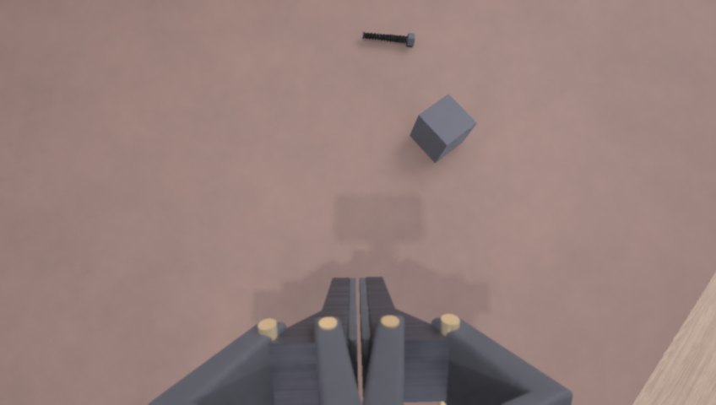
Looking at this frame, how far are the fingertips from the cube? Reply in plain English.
14.6 centimeters.

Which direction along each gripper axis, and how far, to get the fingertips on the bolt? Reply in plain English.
You'd move 3.1 centimeters right, 11.7 centimeters up and 19.4 centimeters forward.

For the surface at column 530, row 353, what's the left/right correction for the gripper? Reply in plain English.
Estimate: 10.8 centimeters right.

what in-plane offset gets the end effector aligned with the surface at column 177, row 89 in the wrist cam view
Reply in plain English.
Shift it 13.0 centimeters left and 7.6 centimeters up.

